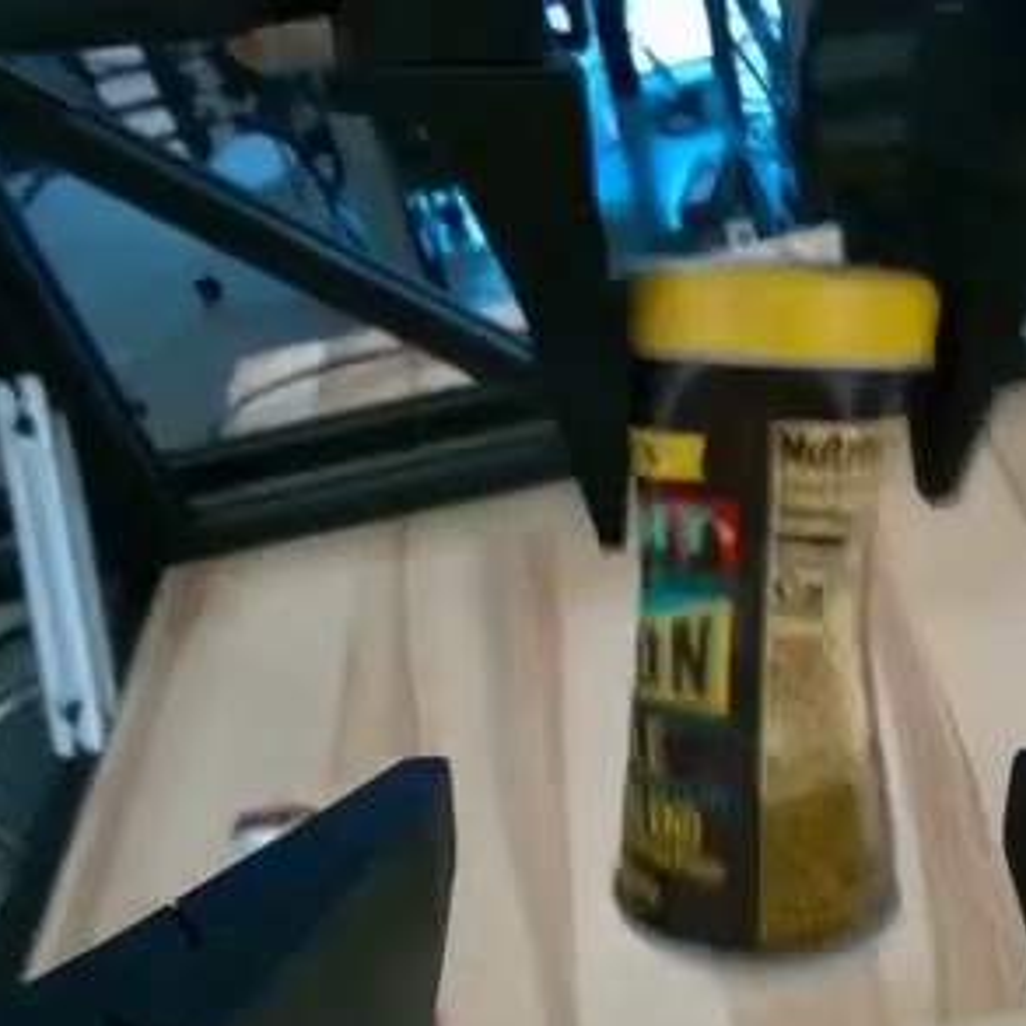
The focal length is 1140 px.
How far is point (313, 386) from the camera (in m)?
0.607
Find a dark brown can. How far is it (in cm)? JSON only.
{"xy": [782, 348], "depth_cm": 14.5}
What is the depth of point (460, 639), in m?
0.457
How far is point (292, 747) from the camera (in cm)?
43.0
